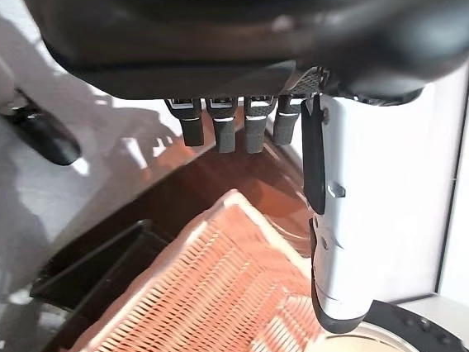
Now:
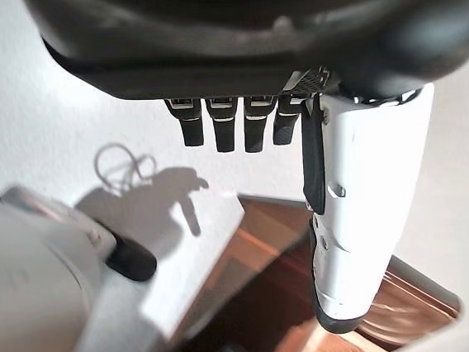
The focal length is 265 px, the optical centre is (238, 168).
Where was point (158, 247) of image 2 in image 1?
[77, 134]
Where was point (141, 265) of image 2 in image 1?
[52, 145]
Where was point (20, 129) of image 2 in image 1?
out of view
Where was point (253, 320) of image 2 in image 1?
[164, 216]
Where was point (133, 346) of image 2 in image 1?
[29, 228]
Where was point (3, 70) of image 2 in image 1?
out of view
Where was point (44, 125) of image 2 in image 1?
out of view
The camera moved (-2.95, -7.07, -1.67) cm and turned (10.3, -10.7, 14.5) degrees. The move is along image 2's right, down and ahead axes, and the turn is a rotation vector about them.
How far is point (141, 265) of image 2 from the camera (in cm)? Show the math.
In image 1: (52, 145)
Lens distortion: small
Corrected for the turn = (52, 145) rotated by (-10.3, 10.7, -14.5) degrees = (121, 230)
Parallax in y = 230 - 265 = -35 px
Pixels from centre = 230 - 168 = 62 px
Depth = (focal length × move down - pixels from centre × move ahead) / parallax = (265 × (-7.07) - 62 × (-1.67)) / (-35) = (-1873.55 - (-103.54)) / (-35) = -1770.01 / (-35) = 50.6 cm
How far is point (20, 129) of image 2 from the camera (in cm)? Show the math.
In image 1: out of view, so can't triangulate
Depth ≈ 51.6 cm
